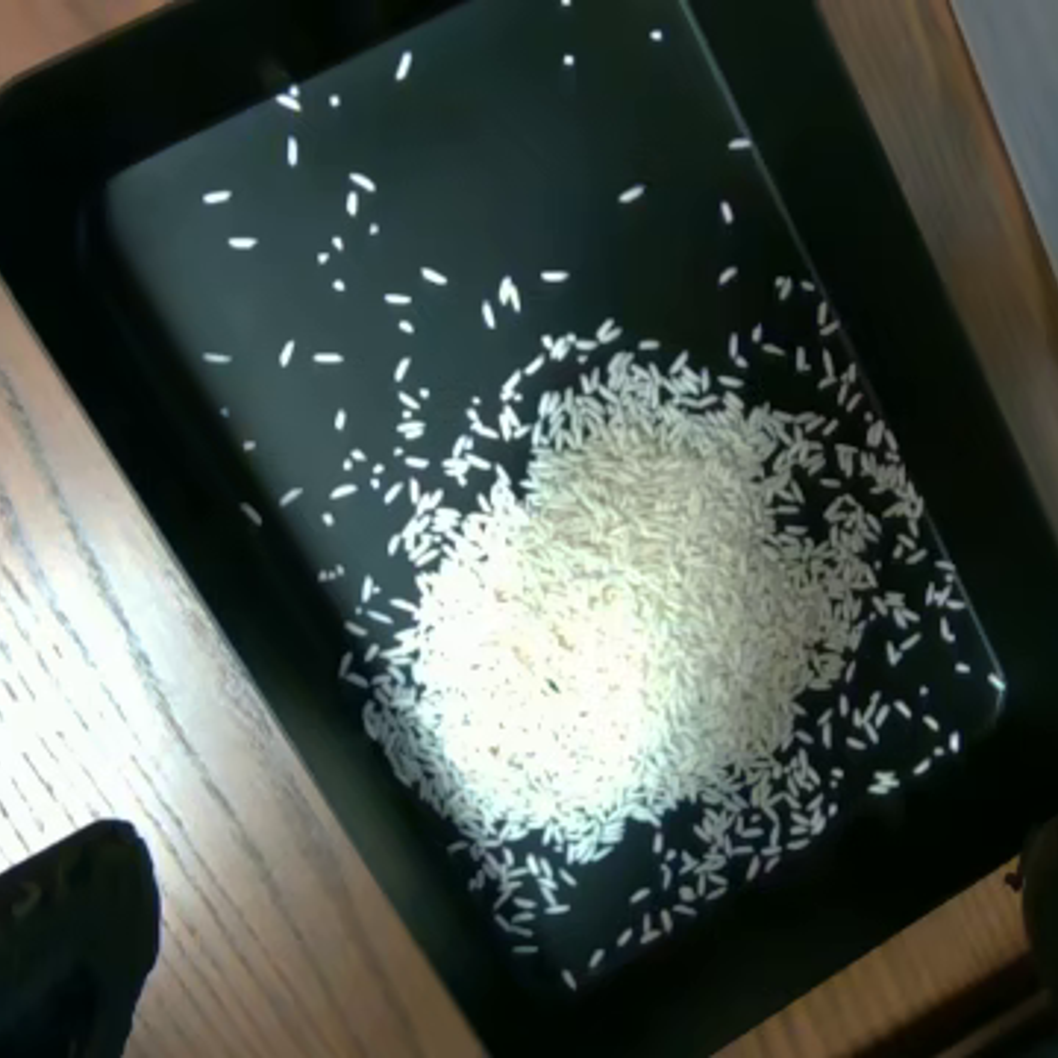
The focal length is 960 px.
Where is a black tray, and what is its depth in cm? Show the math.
Pixel: (83, 163)
Endpoints: (235, 646), (912, 226)
Size in the image = √((912 - 235)² + (646 - 226)²) = 797 px
Physical size ≈ 19.3 cm
Distance = focal length × physical size / size in the image = 960 × 19.3 / 797 = 23.2 cm
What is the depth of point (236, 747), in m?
0.248
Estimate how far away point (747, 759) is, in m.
0.271
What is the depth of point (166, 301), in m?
0.231
